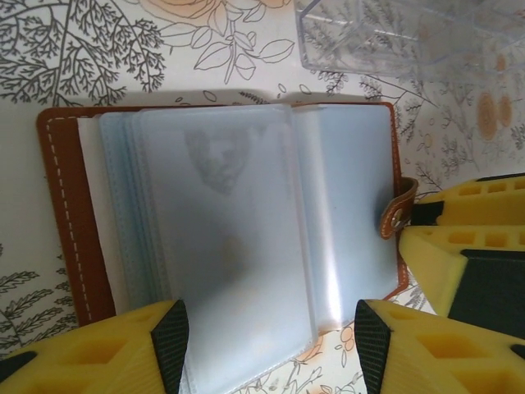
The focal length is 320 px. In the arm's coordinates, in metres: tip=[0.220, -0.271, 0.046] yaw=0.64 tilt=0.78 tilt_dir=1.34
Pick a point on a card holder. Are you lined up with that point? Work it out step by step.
Card holder: at (70, 213)
Where the gripper would land if it went straight down: (243, 302)
Error right in the image ≈ -0.048 m
Error up in the image ≈ 0.031 m
Image right, in the arm's axes = (cos(yaw), sin(yaw)) = (cos(0.64), sin(0.64)) = (0.802, 0.597)
Image up, in the arm's axes = (-sin(yaw), cos(yaw)) = (-0.597, 0.802)
Move = error right · image right + error up · image up = -0.048 · (0.802, 0.597) + 0.031 · (-0.597, 0.802) = (-0.057, -0.004) m
Target = tip + move = (0.220, -0.271) + (-0.057, -0.004) = (0.163, -0.275) m
Length of the move = √((-0.057)² + (-0.004)²) = 0.057 m
Lined up (within 0.02 m)? 0.057 ≥ 0.02, so no
